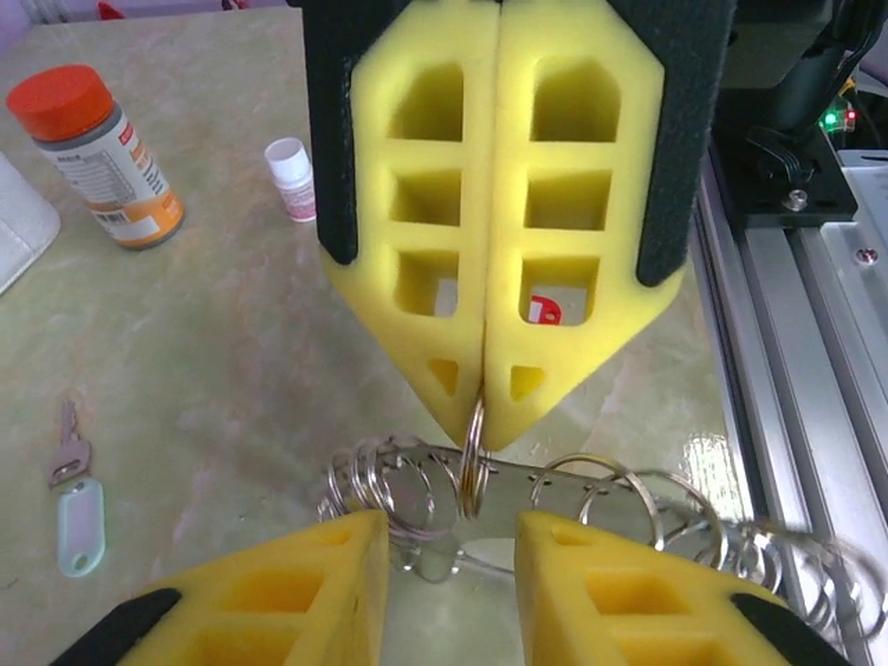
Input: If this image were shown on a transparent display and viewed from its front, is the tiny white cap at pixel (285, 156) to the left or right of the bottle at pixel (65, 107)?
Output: right
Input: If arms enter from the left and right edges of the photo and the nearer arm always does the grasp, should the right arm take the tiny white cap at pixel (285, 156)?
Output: no
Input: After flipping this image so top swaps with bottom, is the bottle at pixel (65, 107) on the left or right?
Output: left
